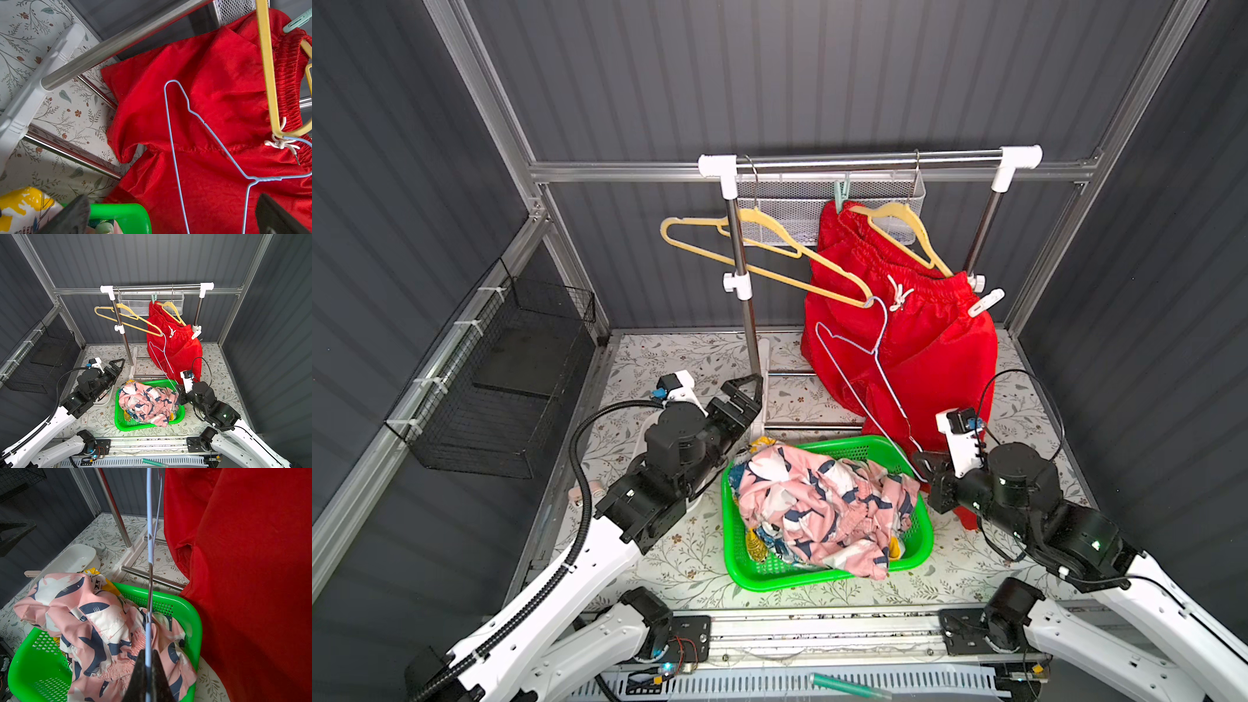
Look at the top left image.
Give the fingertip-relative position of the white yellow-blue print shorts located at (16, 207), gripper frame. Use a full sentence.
The three-part move needed to put the fingertips on the white yellow-blue print shorts located at (16, 207) is 14.8 cm to the left, 6.5 cm down and 4.1 cm forward.
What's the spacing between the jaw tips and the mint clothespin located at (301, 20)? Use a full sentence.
The separation between the fingertips and the mint clothespin located at (301, 20) measures 37.9 cm.
